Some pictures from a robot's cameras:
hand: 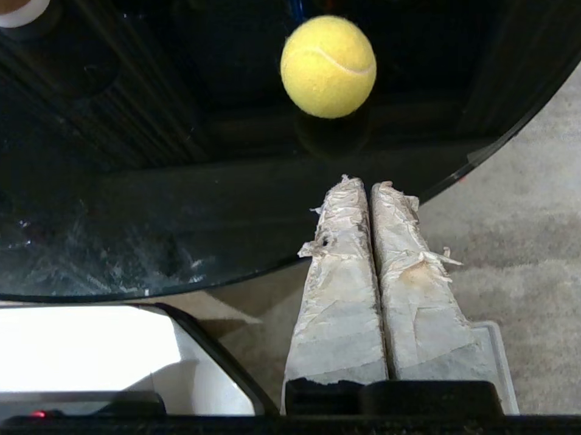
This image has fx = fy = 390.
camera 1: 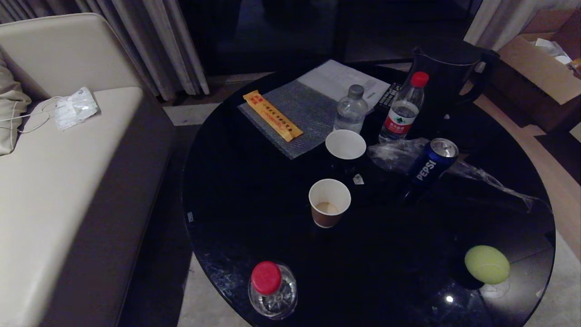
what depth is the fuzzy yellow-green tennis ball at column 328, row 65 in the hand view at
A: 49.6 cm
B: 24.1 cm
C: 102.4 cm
B
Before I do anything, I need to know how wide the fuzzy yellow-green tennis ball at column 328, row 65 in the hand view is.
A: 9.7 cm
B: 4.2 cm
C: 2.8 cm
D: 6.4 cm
D
